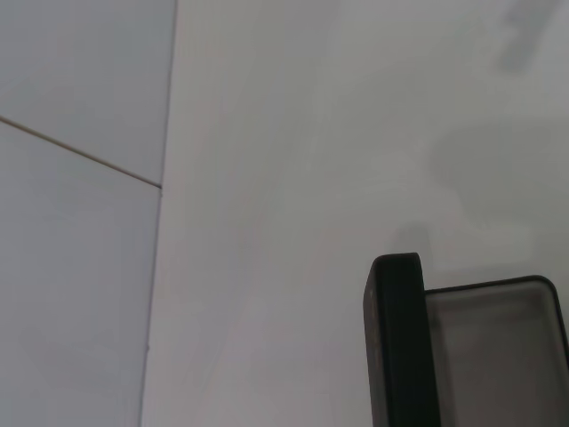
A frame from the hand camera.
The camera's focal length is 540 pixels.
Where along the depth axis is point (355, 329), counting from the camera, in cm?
~30.5 cm
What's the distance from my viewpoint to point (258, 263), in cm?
~36.7 cm
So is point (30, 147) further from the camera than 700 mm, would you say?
no
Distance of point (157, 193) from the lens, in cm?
~44.7 cm
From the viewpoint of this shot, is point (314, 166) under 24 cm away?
no
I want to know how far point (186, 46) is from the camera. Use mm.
~523 mm
